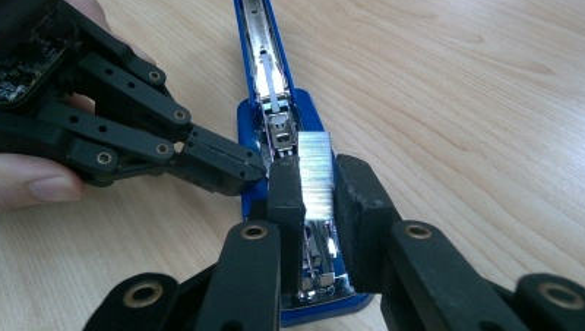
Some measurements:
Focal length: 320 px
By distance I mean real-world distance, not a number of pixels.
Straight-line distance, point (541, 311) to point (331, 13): 26.5 cm.
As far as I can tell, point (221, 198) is 18.0 cm from the camera.
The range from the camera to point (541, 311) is 5.0 cm.
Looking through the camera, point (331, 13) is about 26.8 cm away.
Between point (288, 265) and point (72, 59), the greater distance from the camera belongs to point (72, 59).
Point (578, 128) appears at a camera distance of 18.7 cm.
